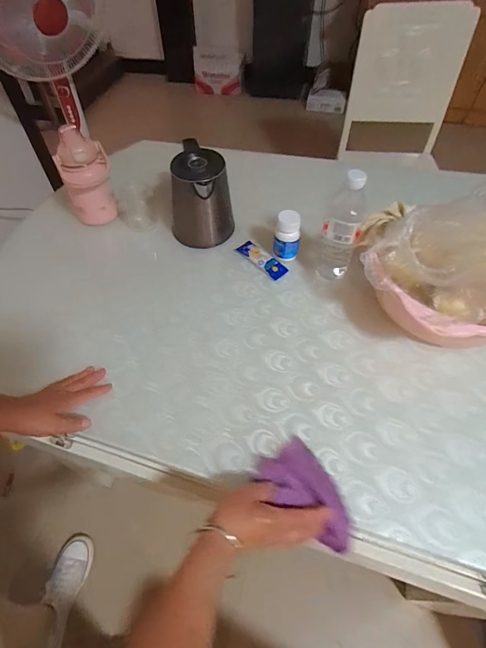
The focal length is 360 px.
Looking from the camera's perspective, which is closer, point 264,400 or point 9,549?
point 264,400

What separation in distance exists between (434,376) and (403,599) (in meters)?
0.809

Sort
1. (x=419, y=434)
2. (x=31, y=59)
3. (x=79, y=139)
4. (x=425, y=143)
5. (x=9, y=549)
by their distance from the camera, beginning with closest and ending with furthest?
(x=419, y=434)
(x=79, y=139)
(x=31, y=59)
(x=9, y=549)
(x=425, y=143)

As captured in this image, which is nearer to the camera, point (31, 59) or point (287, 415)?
point (287, 415)

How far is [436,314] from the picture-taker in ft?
1.823

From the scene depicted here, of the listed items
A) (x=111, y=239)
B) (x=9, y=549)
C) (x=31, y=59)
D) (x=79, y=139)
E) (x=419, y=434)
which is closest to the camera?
(x=419, y=434)

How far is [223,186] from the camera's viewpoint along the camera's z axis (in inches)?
27.49

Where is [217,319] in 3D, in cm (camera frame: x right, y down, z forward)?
(-5.3, -1.6, 69.0)

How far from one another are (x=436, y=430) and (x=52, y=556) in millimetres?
1199

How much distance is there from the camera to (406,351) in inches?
25.91

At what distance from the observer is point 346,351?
26.08 inches

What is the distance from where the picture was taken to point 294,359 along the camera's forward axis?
2.143 ft

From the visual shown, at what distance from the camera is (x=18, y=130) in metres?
1.285

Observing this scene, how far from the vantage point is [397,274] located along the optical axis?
598 mm

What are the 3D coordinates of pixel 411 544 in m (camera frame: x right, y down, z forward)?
(0.207, 0.270, 0.530)

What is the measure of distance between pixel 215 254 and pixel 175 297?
0.150 meters

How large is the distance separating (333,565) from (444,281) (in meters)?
0.946

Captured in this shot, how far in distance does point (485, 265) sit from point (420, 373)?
0.654 feet

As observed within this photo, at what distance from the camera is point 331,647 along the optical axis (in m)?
1.047

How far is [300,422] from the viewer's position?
59.9 cm

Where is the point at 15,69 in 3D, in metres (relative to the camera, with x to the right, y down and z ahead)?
(-0.754, -0.844, 1.009)

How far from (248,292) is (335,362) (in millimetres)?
206

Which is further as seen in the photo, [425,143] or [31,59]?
[425,143]
